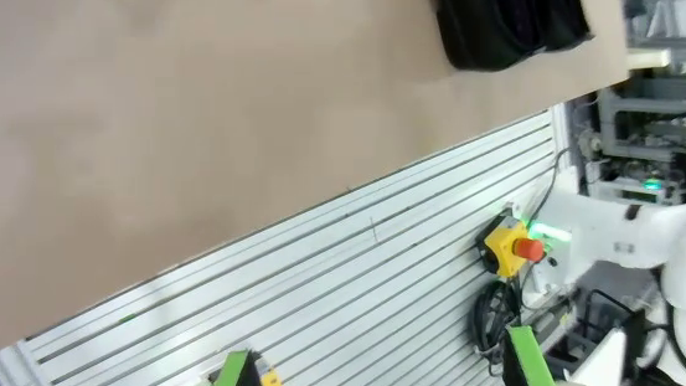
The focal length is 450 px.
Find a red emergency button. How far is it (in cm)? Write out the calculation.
Location: (529, 250)
Edge pixels: (514, 245), (543, 253)
Span in pixels = sqrt((543 - 514)^2 + (253 - 245)^2) = 30 px
Real span ≈ 5.1 cm
Depth = focal length * real span / span in pixels = 450 * 5.1 / 30 = 76.5 cm
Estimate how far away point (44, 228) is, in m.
0.27
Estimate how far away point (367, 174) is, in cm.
44.3
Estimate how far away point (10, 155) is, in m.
0.24
